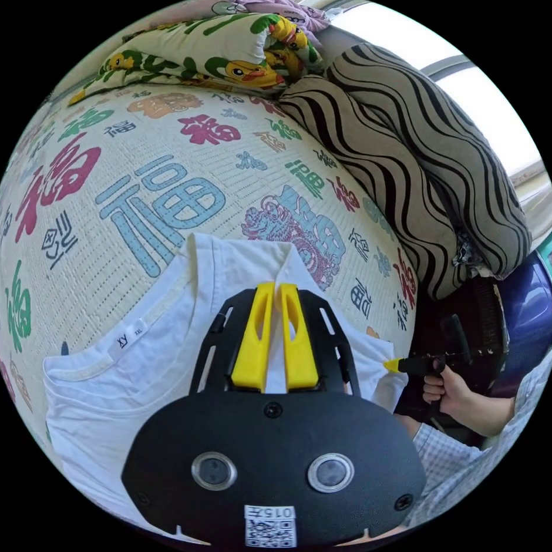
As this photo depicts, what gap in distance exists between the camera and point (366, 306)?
27.8 cm

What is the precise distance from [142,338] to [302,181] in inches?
13.80

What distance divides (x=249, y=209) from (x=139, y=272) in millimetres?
153

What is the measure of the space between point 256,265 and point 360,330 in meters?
0.205

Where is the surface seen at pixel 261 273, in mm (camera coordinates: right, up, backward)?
(-16, 2, -182)

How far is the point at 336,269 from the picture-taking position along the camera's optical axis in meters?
0.260

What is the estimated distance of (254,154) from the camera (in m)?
0.256

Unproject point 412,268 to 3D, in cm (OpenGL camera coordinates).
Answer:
(53.6, 3.5, -51.4)

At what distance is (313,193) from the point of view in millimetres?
301

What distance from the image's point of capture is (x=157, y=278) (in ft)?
0.442

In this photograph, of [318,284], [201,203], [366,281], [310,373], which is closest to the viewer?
[310,373]

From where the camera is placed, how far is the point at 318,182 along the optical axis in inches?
12.95

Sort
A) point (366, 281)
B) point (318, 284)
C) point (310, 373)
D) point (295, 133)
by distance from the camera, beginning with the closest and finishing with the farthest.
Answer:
point (310, 373), point (318, 284), point (366, 281), point (295, 133)

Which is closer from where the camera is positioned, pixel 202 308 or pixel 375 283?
pixel 202 308

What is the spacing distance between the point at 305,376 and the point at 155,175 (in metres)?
0.262

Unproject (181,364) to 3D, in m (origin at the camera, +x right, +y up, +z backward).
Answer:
(-0.085, -0.079, -0.121)

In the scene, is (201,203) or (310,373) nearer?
(310,373)

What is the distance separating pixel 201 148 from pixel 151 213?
0.481ft

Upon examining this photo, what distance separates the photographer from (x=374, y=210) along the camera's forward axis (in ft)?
1.484

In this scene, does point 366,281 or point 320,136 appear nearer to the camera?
point 366,281

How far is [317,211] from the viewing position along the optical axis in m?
0.285

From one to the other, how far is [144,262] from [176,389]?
12.5 centimetres

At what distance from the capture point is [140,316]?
0.116 m
